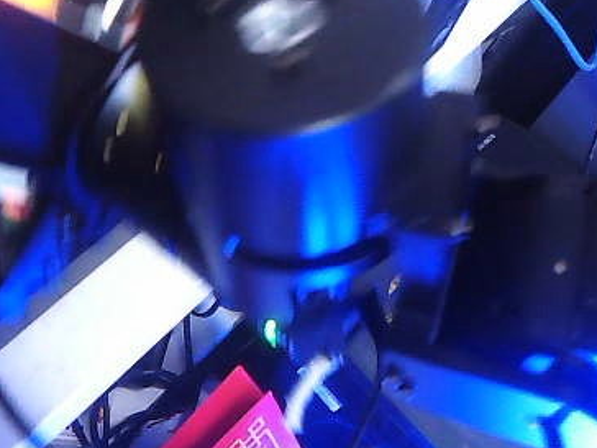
the depth at the blurred black arm joint located at <287, 112>? Round it.

5 inches

Distance of the spot at pixel <510, 355> from camera < 10 inches?

yes

Tell me the depth offset from the spot at pixel <269, 255> to the spot at pixel <405, 320>. Round it.

1 inch

camera to the spot at pixel <381, 120> distance pls
Round it.

6 inches

